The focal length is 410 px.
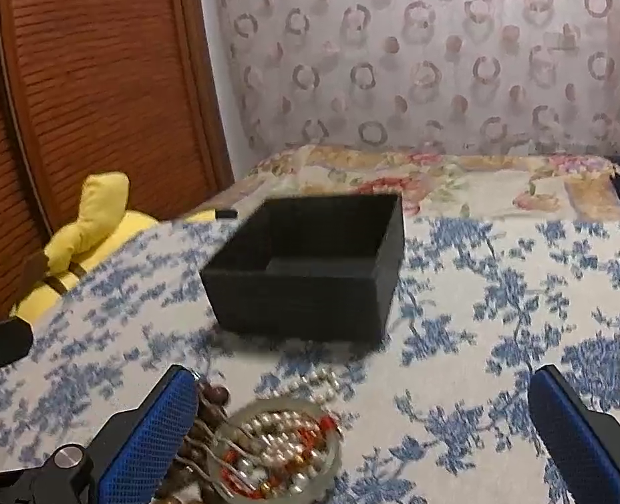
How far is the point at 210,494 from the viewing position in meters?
0.18

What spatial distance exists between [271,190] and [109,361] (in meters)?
1.07

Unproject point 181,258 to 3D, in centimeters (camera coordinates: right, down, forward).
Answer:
(-14.3, 0.7, 44.3)

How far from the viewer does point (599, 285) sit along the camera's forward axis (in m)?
0.26

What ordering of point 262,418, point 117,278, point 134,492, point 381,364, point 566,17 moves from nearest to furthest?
1. point 134,492
2. point 262,418
3. point 381,364
4. point 117,278
5. point 566,17

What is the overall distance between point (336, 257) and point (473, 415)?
0.682ft

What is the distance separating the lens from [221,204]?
1.26 metres

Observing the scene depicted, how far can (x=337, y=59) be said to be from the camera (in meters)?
2.03

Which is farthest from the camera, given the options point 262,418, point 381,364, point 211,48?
point 211,48

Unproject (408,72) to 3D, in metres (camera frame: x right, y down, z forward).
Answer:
(0.487, -0.931, 1.942)

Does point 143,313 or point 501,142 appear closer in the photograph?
point 143,313

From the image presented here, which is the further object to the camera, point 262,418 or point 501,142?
point 501,142

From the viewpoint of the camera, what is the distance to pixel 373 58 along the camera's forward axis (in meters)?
1.97

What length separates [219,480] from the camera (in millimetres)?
181

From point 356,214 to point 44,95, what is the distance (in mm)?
891

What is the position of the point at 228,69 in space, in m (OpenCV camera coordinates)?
(-0.509, -1.071, 2.248)

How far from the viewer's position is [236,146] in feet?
7.96

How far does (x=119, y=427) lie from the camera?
0.269 feet

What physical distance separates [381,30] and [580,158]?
1.21m

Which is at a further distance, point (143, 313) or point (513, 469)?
point (143, 313)

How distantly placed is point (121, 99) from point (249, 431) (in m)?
1.12

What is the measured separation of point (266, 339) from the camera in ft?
0.98

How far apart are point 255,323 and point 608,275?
28.3cm
